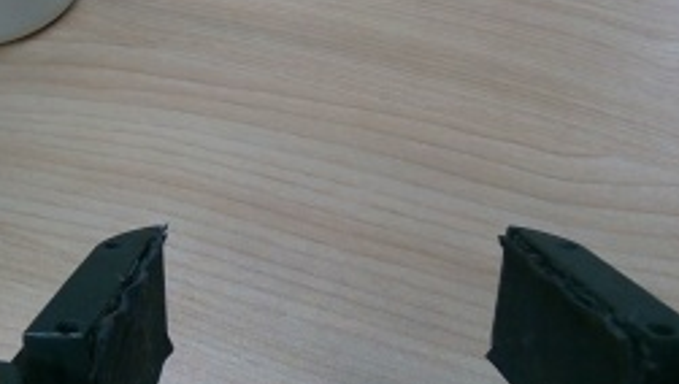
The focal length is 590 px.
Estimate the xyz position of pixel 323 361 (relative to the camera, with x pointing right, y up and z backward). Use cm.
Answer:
(-0.4, -4.2, -14.2)

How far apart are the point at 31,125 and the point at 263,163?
0.083 m

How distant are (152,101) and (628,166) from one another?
0.152 meters

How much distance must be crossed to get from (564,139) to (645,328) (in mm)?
127

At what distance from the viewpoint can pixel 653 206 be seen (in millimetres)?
173

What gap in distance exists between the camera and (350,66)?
21.1cm

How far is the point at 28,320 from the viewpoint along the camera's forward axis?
0.482 ft

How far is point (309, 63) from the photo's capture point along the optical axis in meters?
0.211

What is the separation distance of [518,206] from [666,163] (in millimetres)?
49

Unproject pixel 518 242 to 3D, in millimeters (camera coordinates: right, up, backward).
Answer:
(28, -8, -98)

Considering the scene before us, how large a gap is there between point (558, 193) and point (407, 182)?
0.043 meters

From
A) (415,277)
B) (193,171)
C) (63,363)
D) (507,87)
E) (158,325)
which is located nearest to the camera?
(63,363)

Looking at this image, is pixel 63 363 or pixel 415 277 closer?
pixel 63 363

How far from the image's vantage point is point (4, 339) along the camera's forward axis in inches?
5.65

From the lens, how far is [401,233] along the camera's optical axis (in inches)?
6.55

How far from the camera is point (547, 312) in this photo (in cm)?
8.7

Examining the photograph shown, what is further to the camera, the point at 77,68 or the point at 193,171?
the point at 77,68

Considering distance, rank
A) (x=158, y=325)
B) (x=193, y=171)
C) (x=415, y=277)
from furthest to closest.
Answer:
1. (x=193, y=171)
2. (x=415, y=277)
3. (x=158, y=325)

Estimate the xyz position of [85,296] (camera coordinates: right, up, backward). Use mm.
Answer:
(-32, -13, -72)

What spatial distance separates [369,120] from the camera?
0.636 feet

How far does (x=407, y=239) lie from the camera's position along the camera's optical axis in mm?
166

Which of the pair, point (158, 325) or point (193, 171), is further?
point (193, 171)
